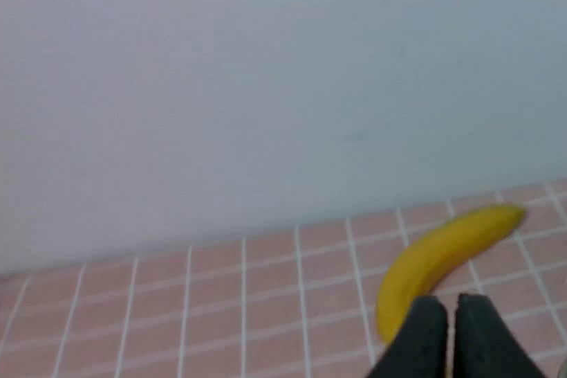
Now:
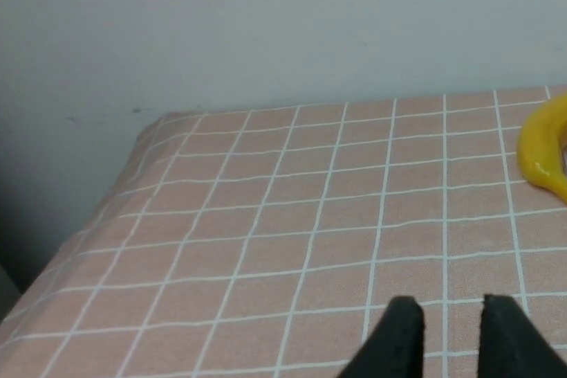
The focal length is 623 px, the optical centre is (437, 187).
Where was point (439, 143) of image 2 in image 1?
[296, 300]
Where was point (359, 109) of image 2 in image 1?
[206, 254]
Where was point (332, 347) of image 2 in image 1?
out of view
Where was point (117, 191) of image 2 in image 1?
out of view
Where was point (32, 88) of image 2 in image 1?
out of view
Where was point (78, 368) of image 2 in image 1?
out of view
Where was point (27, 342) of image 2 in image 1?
out of view
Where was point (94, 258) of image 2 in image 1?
out of view
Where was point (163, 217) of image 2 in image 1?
out of view
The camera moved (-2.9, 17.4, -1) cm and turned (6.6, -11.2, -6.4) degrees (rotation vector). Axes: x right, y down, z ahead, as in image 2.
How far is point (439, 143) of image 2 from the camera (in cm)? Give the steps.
Match in image 1: (296, 300)
Lens distortion: small
Without the rotation = (296, 300) rotated by (-6.6, 11.2, 6.4) degrees = (402, 362)
Parallax in y = 362 − 143 = 219 px
Pixels from centre = 362 − 187 = 175 px
Depth = (focal length × move down − pixels from centre × move ahead) ÷ parallax = (623 × 17.4 − 175 × (-1)) ÷ 219 = (10840.2 − (-175)) ÷ 219 = 11015.2 ÷ 219 = 50.3 cm
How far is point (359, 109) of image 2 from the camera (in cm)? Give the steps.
Match in image 1: (206, 254)
Lens distortion: small
Without the rotation = (206, 254) rotated by (-6.6, 11.2, 6.4) degrees = (324, 304)
Parallax in y = 304 − 109 = 195 px
Pixels from centre = 304 − 187 = 117 px
Depth = (focal length × move down − pixels from centre × move ahead) ÷ parallax = (623 × 17.4 − 117 × (-1)) ÷ 195 = (10840.2 − (-117)) ÷ 195 = 10957.2 ÷ 195 = 56.2 cm
